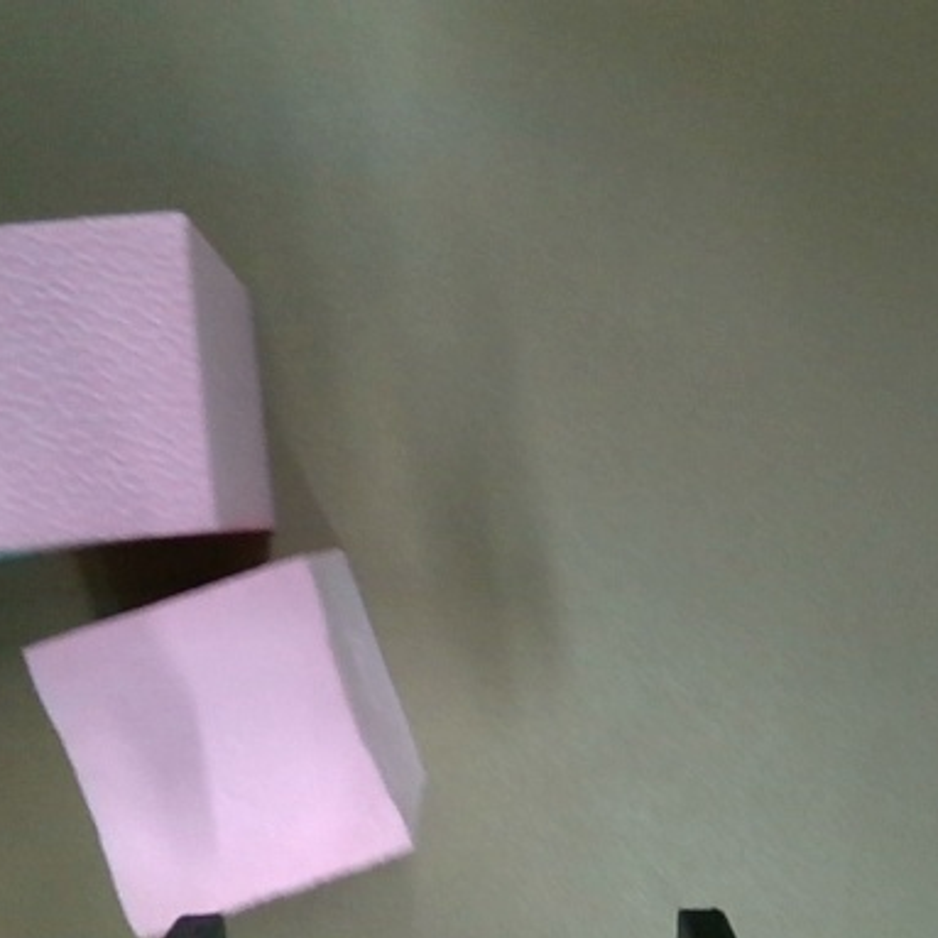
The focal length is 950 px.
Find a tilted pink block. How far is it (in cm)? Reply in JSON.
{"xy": [228, 767], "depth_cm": 18.5}
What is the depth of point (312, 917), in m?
0.252
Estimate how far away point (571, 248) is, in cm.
24.2
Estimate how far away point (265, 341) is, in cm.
23.9
